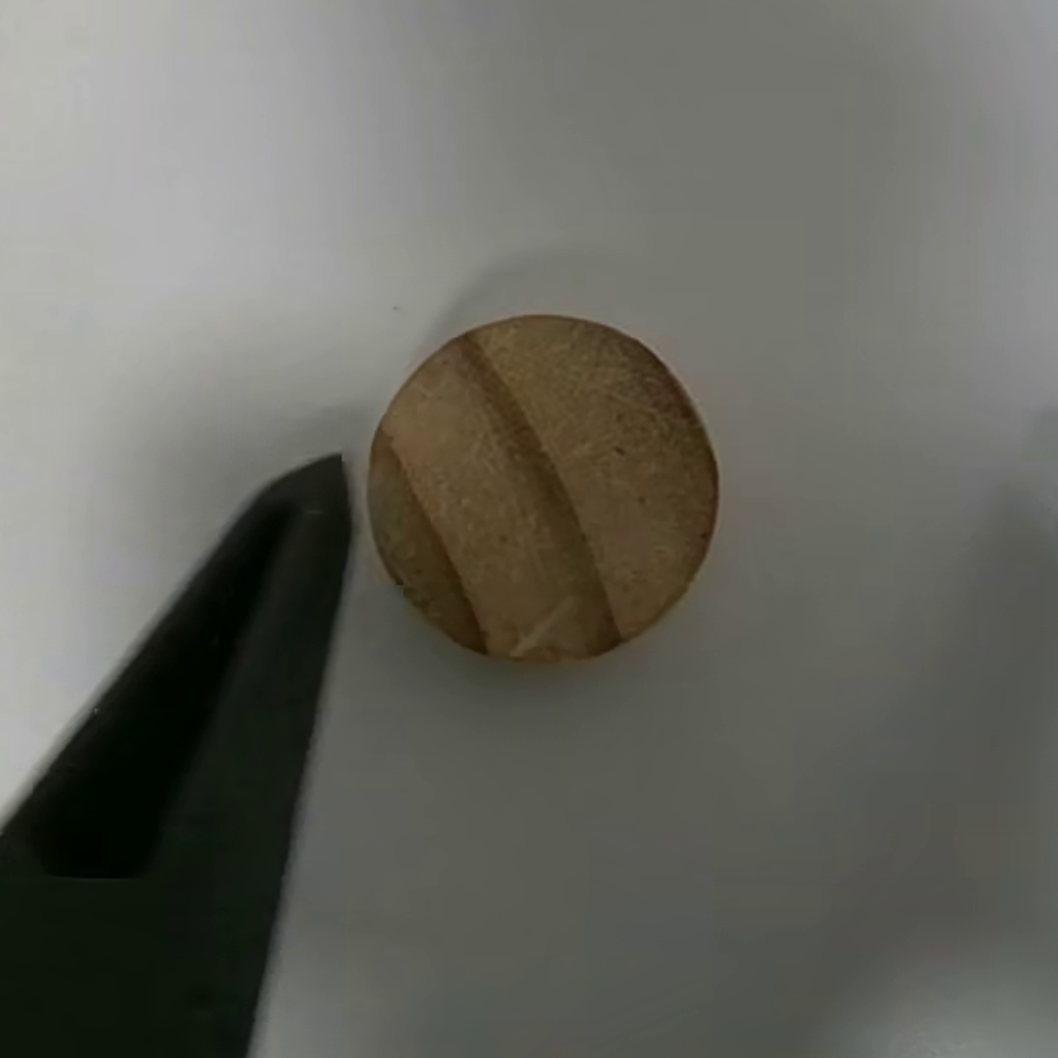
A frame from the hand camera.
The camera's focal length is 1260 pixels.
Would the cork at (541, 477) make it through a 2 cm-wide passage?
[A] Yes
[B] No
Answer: [B]
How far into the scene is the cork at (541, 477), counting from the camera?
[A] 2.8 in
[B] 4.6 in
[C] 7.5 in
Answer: [B]
